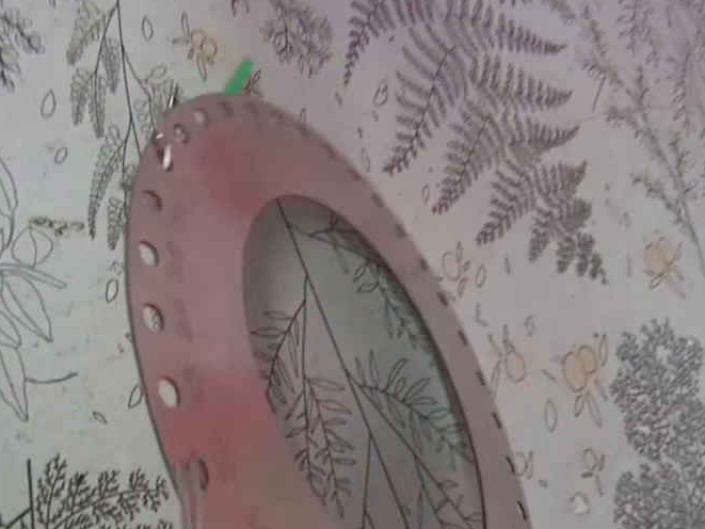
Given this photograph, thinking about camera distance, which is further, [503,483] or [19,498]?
[503,483]

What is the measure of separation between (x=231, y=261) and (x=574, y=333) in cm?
15.3

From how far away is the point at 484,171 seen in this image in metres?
0.25

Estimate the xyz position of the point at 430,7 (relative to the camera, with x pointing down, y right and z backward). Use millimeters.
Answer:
(-83, 24, -253)

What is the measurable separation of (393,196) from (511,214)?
4.6 cm

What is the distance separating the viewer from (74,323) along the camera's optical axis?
164 millimetres

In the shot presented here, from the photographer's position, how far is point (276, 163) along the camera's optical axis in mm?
171

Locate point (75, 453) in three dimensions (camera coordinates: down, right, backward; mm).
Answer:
(41, -64, -158)

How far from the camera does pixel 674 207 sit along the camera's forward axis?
298 millimetres

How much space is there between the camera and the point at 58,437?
15.7 cm

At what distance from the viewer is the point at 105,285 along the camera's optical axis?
170mm

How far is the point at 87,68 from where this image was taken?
17.8cm

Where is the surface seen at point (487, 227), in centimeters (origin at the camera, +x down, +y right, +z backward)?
(-1.2, 4.0, -24.4)

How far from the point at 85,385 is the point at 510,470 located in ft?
0.40

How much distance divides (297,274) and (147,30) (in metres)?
0.08

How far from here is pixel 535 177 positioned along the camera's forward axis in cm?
26.2

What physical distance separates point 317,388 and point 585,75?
164 millimetres

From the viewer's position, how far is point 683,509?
0.26 meters

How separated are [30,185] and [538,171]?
6.75 inches
